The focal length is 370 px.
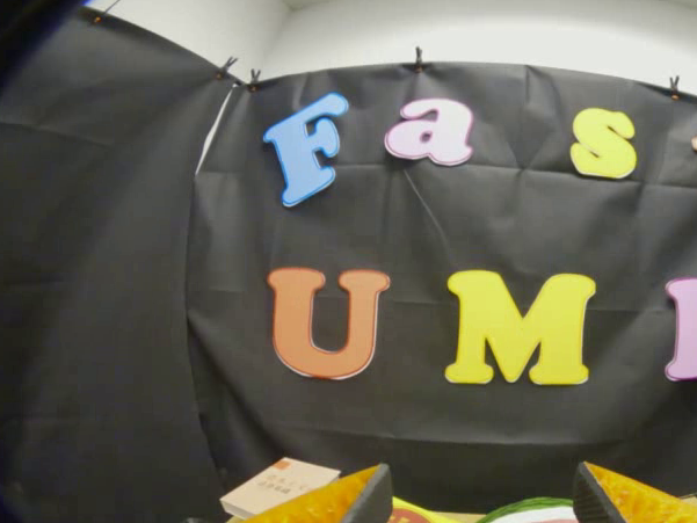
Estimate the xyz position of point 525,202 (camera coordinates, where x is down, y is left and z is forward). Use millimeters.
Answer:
(-206, -490, 970)

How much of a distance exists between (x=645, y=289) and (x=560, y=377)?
36.9cm

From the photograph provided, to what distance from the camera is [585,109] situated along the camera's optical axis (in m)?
1.03

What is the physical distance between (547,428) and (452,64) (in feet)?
5.06

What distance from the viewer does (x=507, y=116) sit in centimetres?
113.5

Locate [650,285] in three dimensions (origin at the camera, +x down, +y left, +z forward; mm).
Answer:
(55, -783, 749)

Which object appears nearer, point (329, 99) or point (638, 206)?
point (638, 206)

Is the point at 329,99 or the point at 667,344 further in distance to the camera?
the point at 329,99

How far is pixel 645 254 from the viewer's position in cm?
77.8

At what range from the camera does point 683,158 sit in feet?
2.62

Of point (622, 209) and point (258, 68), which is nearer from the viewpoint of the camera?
point (622, 209)

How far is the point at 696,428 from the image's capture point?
56.8 cm

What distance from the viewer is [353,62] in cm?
154.9

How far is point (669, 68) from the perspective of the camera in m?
0.94

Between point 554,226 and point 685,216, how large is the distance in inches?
16.46

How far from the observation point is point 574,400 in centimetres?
74.7

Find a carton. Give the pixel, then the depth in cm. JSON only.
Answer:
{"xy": [280, 486], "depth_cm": 73.5}

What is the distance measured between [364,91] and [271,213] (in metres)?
0.68
